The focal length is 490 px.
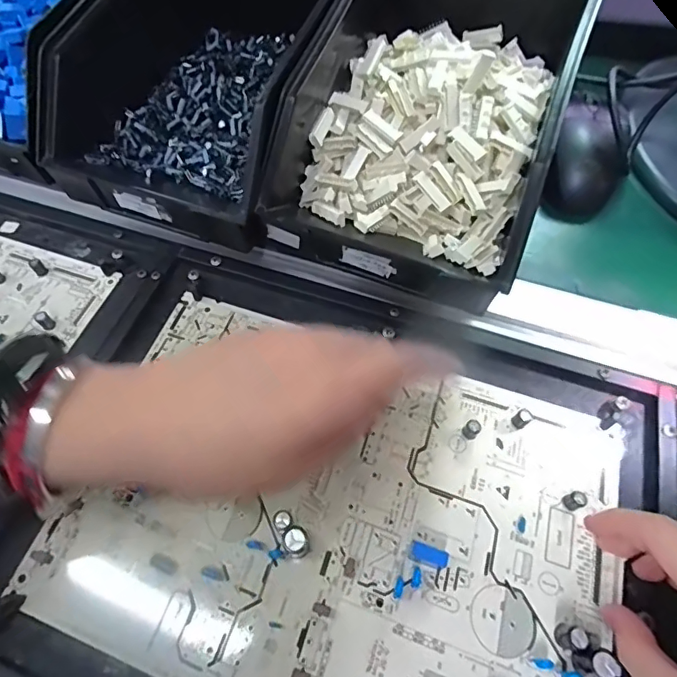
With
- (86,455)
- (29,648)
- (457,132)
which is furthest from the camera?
(457,132)

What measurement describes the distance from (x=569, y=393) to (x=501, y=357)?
1.73 inches

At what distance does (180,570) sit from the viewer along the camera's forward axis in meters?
0.259

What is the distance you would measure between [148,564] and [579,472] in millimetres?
238

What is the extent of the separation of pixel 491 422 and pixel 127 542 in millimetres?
214

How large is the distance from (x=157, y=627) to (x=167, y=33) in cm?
39.9

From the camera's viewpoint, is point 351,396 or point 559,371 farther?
point 559,371

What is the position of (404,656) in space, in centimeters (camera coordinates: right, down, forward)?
(3.1, 14.9, 24.6)

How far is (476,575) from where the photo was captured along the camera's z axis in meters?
0.262

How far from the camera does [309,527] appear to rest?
0.270m

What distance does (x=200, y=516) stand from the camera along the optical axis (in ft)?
0.889

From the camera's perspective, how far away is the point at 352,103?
326 mm

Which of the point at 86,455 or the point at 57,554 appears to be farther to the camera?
the point at 57,554

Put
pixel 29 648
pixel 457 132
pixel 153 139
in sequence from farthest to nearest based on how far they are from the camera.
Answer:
1. pixel 153 139
2. pixel 457 132
3. pixel 29 648

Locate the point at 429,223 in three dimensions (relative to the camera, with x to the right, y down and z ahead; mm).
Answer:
(55, -71, 298)

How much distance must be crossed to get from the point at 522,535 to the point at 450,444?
5.7 centimetres

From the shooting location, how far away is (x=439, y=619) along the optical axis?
253 millimetres

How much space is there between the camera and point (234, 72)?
384 millimetres

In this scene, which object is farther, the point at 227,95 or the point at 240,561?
the point at 227,95

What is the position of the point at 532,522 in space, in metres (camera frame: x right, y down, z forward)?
(0.102, 0.096, 0.275)

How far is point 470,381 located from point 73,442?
224 millimetres

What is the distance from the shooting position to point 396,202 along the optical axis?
303 mm

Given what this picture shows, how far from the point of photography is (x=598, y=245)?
14.27 inches
